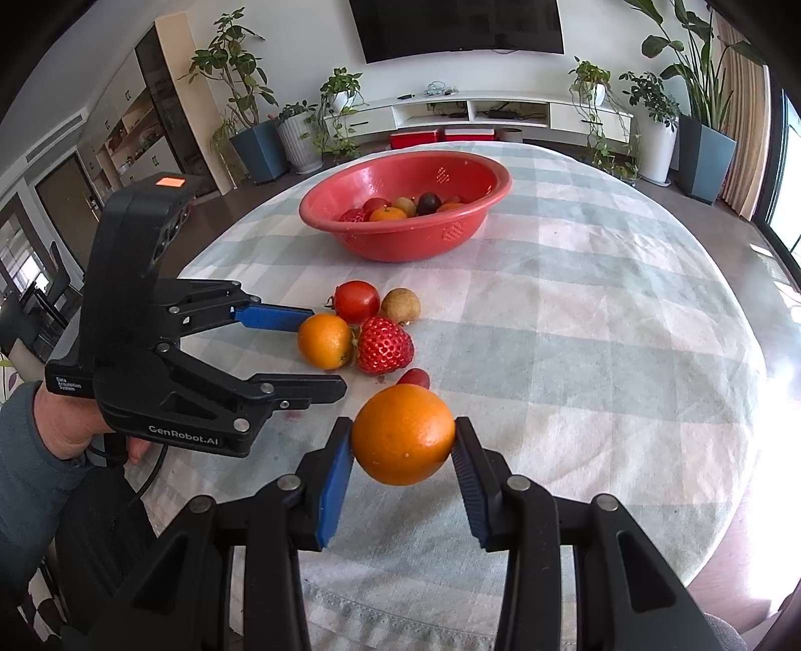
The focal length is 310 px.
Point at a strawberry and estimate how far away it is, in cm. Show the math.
Position in the image: (385, 349)
Opposite edges: (357, 345), (413, 345)
Span in pixels = 413 - 357 = 56 px
Real span: about 3.4 cm
Depth = focal length * real span / span in pixels = 310 * 3.4 / 56 = 18.8 cm
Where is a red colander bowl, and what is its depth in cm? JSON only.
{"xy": [482, 182], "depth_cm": 26.7}
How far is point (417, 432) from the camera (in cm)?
10.1
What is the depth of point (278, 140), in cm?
194.8
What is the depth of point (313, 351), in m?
0.182
